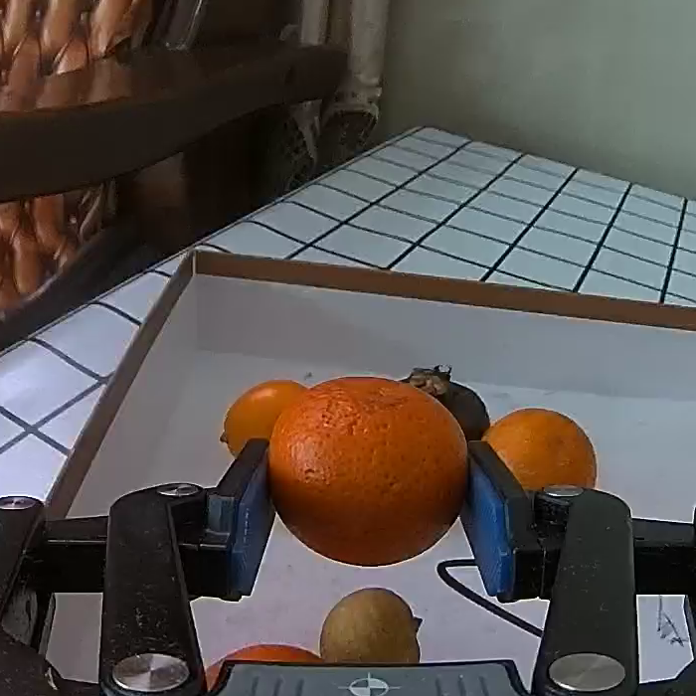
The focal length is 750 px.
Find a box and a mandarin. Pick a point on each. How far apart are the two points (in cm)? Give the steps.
Box: pixel (693, 407), depth: about 29.8 cm
Mandarin: pixel (367, 455), depth: about 12.4 cm
Offset across the image: about 14.2 cm
Depth offset = 29.8 - 12.4 = 17.4 cm
Straight-line distance = sqrt(offset across the image^2 + depth offset^2) = sqrt(14.2^2 + 17.4^2) = 22.5 cm
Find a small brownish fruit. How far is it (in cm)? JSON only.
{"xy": [372, 626], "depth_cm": 16.5}
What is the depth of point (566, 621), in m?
0.069
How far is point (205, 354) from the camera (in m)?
0.286
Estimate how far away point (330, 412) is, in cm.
13.0
